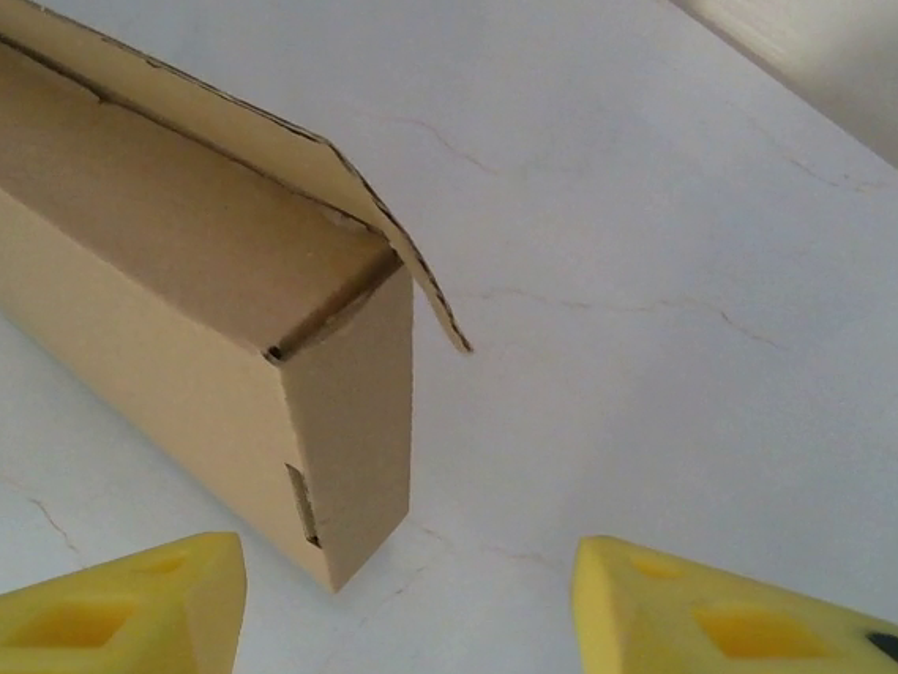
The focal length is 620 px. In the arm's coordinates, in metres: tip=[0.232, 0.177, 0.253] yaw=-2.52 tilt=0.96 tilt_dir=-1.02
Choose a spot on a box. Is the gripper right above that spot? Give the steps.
Box: at (185, 245)
Where the gripper would land: (358, 634)
Offset right in the picture: about -0.056 m
Offset up in the picture: about 0.086 m
Picture right, in the arm's axes = (cos(yaw), sin(yaw)) = (cos(-2.52), sin(-2.52)) = (-0.813, -0.582)
Picture up, in the arm's axes = (-sin(yaw), cos(yaw)) = (0.582, -0.813)
Move = offset right * picture right + offset up * picture up = -0.056 * (-0.813, -0.582) + 0.086 * (0.582, -0.813) = (0.096, -0.037) m
New position = tip + move = (0.232, 0.177) + (0.096, -0.037) = (0.328, 0.140) m
Length of the move = sqrt(0.096^2 + (-0.037)^2) = 0.103 m
Lined up (within 0.02 m)? 0.103 >= 0.02, so no
